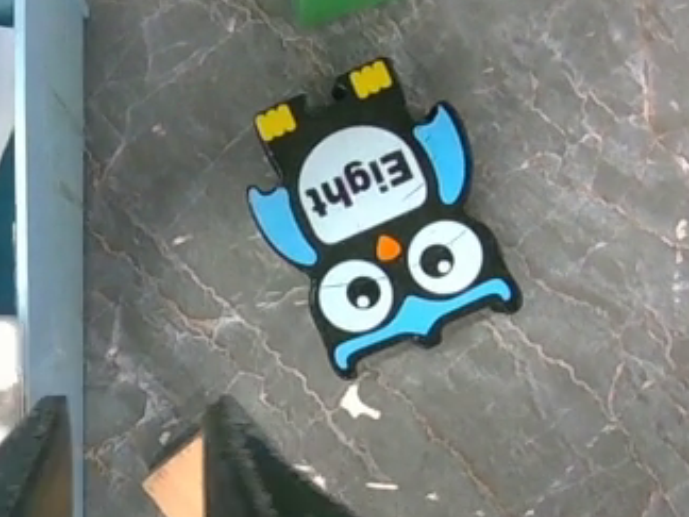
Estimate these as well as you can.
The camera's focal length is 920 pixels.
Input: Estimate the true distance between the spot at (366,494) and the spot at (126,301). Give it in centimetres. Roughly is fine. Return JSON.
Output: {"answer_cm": 8}
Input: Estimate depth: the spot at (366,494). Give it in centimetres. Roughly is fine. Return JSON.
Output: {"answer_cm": 25}
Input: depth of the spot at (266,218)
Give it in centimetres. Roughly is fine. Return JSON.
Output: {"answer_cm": 23}
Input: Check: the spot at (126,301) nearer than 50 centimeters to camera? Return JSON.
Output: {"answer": true}
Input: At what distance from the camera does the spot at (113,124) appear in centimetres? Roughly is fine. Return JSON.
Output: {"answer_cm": 24}
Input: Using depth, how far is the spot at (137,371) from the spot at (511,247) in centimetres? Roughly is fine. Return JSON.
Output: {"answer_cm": 10}
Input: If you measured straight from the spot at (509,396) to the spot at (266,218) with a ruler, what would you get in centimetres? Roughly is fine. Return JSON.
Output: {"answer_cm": 8}
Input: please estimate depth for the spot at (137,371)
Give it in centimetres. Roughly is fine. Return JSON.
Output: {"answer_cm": 24}
